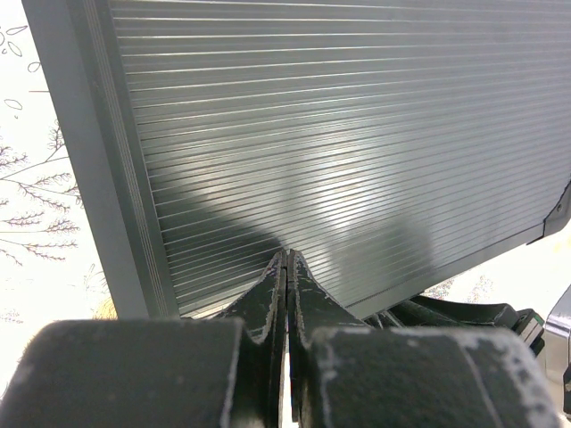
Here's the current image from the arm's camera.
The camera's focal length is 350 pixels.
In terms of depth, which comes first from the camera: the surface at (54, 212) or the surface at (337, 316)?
The surface at (337, 316)
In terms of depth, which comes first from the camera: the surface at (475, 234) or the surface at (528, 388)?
The surface at (528, 388)
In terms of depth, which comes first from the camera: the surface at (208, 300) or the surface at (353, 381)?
The surface at (353, 381)
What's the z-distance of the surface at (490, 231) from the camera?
225 mm
